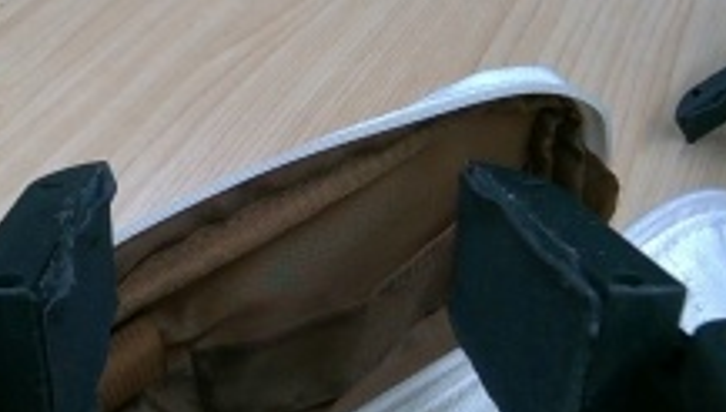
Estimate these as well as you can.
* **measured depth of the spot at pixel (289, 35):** 34.3 centimetres
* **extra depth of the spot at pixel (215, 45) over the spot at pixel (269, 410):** 14.1 centimetres
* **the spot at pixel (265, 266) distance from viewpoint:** 15.6 centimetres
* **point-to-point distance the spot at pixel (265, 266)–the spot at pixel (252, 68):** 18.8 centimetres
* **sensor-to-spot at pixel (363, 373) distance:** 20.5 centimetres
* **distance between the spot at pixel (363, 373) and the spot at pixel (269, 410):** 2.9 centimetres
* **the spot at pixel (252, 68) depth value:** 32.6 centimetres
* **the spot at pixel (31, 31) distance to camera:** 33.0 centimetres
